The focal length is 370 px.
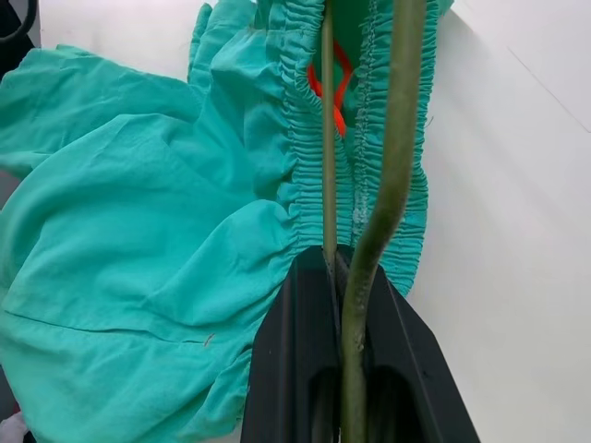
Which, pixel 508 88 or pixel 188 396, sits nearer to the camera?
pixel 188 396

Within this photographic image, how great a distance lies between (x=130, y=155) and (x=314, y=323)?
0.366 ft

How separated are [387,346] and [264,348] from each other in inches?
0.81

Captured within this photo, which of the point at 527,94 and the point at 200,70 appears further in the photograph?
the point at 527,94

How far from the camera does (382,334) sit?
0.062 metres

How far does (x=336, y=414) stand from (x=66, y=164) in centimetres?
13.8

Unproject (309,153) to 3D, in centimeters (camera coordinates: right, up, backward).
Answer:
(0.5, 2.0, -10.9)

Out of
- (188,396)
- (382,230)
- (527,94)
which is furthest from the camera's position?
(527,94)

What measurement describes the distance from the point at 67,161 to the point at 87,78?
0.246 ft

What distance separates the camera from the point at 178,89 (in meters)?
0.179

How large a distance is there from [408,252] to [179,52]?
232 mm

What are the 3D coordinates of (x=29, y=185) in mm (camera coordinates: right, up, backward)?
(-103, 14, -141)

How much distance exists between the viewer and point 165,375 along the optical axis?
102 mm

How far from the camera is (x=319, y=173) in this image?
0.358ft

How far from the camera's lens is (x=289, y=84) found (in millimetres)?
104

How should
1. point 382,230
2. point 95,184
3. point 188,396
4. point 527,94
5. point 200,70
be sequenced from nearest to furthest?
point 382,230 → point 188,396 → point 95,184 → point 200,70 → point 527,94

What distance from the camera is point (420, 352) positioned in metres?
0.061

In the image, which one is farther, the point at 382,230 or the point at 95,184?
the point at 95,184

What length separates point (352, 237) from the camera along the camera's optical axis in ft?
0.332

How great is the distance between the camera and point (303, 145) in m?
0.109

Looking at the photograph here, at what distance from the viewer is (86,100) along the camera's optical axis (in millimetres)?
189

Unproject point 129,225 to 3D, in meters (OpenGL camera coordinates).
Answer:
(-0.060, -0.002, -0.133)

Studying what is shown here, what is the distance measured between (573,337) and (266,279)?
189mm
